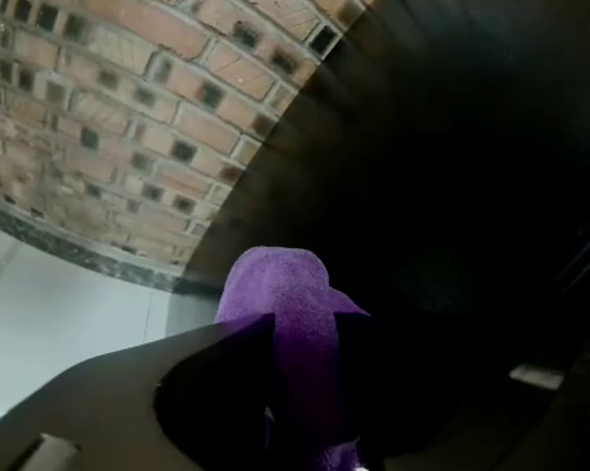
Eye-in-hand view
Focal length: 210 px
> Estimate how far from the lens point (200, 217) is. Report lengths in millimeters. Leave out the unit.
490
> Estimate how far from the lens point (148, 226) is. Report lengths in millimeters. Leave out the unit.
478
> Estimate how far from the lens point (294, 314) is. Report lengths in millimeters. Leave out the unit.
100
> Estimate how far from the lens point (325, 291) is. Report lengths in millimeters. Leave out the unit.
109
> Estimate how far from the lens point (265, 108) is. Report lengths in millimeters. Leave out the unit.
329
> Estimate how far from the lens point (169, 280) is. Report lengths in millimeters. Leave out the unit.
626
